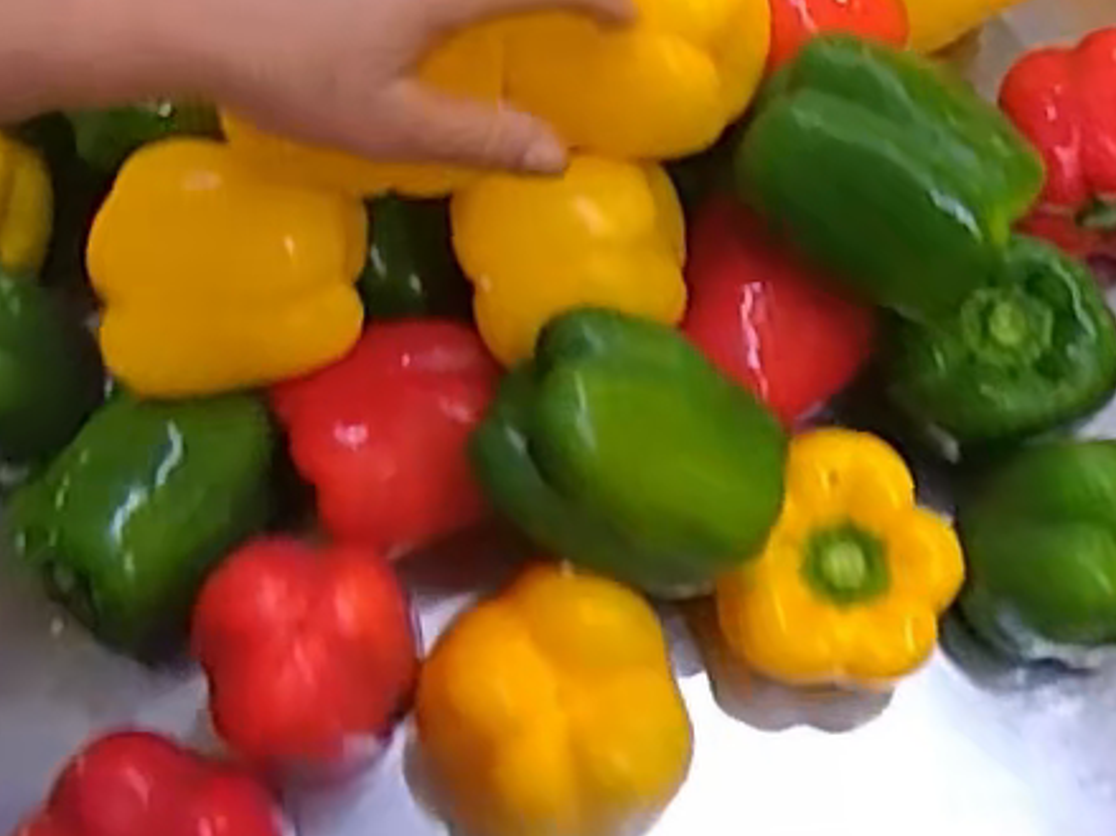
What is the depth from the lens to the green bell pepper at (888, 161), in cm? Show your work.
Opposite edges: (761, 89), (1003, 254)
Physical span across the view: about 10.1 cm
Span in the image = sqrt((1003 - 761)^2 + (254 - 89)^2) = 293 px
Focal length: about 1490 px
Distance from the camera = focal length * physical span / span in the image = 1490 * 10.1 / 293 = 51.4 cm
